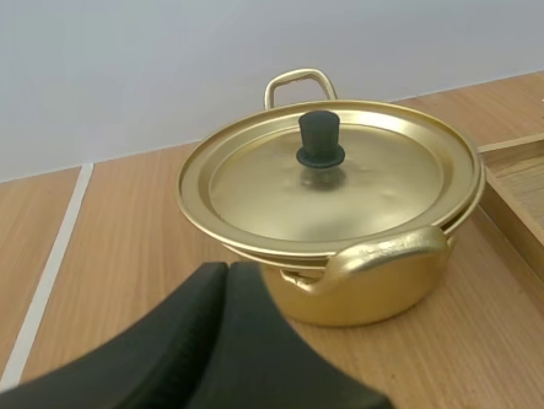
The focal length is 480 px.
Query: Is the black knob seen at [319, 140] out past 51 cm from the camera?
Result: no
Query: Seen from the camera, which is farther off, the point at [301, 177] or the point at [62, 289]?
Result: In terms of distance to the camera, between the point at [301, 177] and the point at [62, 289] the larger belongs to the point at [62, 289].
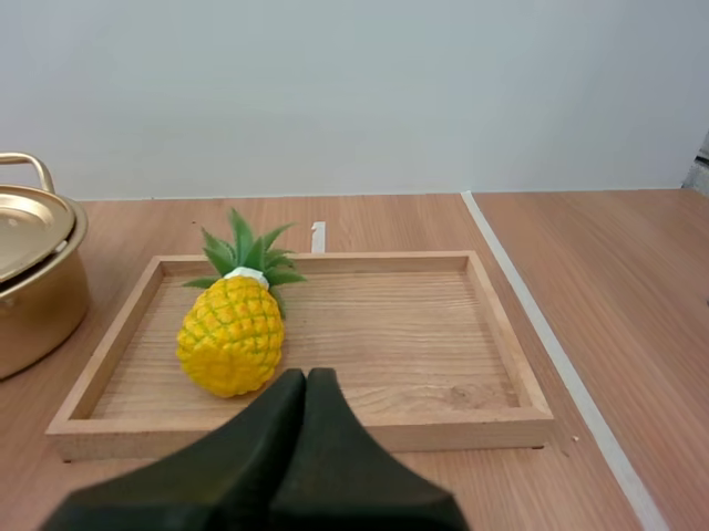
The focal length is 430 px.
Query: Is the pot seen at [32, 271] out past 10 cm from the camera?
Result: yes
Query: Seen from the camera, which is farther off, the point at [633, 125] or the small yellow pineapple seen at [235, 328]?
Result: In terms of distance to the camera, between the point at [633, 125] and the small yellow pineapple seen at [235, 328] the larger belongs to the point at [633, 125].
